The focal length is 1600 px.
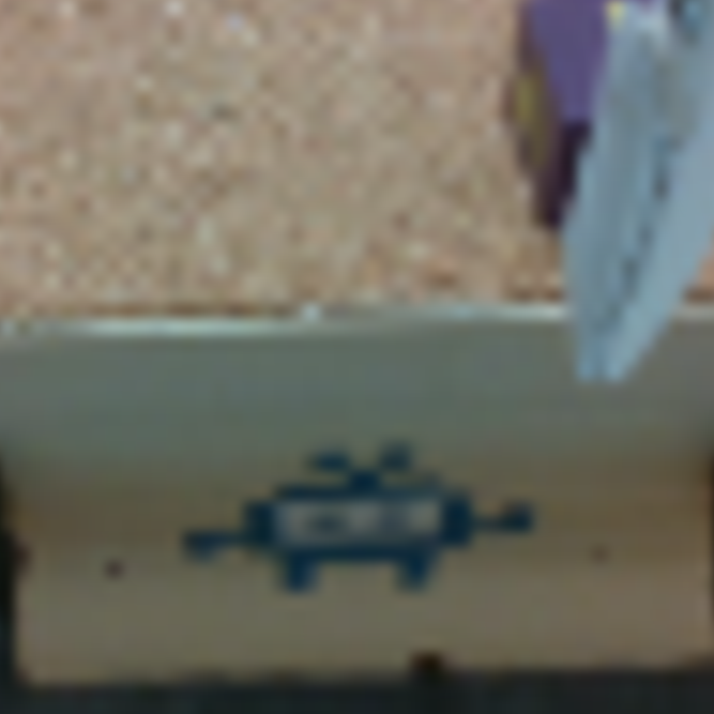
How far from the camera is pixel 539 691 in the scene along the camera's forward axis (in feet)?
1.150

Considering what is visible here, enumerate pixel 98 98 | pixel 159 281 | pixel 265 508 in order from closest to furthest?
pixel 159 281 → pixel 98 98 → pixel 265 508

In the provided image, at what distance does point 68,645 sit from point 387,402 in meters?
0.169

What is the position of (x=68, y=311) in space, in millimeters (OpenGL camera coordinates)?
(-58, 9, -320)

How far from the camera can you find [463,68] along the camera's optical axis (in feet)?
1.157

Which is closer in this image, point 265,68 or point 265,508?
point 265,68

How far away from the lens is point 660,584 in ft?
1.492

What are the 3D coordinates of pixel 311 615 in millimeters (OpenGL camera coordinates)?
(-13, -74, -462)

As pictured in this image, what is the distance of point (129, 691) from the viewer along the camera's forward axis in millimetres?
350

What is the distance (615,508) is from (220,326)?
136mm

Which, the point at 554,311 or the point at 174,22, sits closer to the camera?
the point at 554,311

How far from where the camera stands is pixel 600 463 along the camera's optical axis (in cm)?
38.8

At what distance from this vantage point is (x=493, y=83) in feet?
1.151

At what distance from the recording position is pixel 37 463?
1.226ft

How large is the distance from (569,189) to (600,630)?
203 mm

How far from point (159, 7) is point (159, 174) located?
0.159ft

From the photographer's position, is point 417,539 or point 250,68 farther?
point 417,539

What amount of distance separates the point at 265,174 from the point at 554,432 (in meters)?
0.092

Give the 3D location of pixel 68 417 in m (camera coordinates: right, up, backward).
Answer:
(-0.064, -0.014, -0.353)

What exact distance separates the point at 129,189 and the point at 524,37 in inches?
3.45

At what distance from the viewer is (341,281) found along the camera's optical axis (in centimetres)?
32.3

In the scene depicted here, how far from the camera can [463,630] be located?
0.479 m

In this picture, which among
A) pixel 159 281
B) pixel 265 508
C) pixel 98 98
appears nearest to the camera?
pixel 159 281
